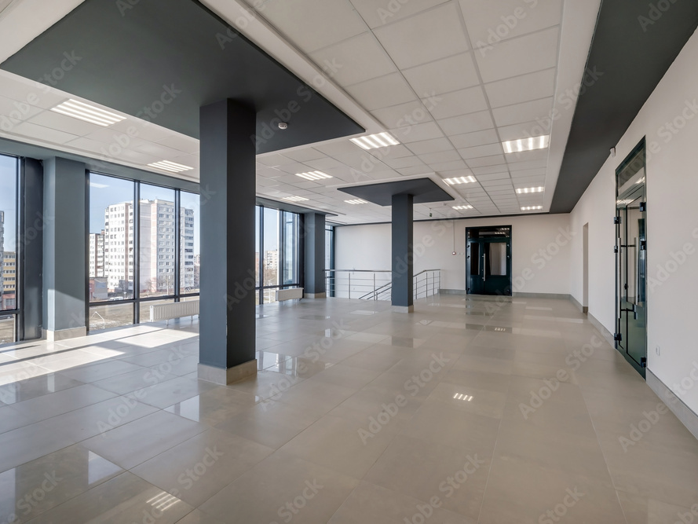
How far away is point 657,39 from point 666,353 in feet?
9.41

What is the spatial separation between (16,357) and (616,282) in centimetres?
928

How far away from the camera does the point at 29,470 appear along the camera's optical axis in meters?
2.35

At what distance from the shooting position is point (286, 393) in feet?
12.4

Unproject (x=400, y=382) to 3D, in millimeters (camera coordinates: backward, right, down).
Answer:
(-4111, 596, 1397)

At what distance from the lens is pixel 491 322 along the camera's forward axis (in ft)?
26.9

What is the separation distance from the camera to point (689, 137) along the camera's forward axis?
306cm

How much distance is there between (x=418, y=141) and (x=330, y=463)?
4.74m

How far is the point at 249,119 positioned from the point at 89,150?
355 cm

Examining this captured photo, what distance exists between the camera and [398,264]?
9844 mm

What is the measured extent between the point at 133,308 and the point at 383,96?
7184mm

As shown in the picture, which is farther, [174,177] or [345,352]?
[174,177]

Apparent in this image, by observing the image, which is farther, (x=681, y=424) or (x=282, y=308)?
(x=282, y=308)

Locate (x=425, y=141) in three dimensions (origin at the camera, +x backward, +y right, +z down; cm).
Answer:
(-563, 120, -190)

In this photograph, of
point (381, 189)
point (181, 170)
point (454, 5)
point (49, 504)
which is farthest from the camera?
point (381, 189)

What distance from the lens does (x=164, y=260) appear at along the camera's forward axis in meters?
8.67

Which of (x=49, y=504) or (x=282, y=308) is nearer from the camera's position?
(x=49, y=504)

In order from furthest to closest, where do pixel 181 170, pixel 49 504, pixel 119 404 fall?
1. pixel 181 170
2. pixel 119 404
3. pixel 49 504

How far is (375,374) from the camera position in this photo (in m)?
4.42

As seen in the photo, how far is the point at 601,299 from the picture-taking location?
276 inches

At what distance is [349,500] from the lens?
2086 mm

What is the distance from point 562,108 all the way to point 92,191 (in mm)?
8384

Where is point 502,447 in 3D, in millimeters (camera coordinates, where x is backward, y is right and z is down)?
(-2709, 1157, 1402)
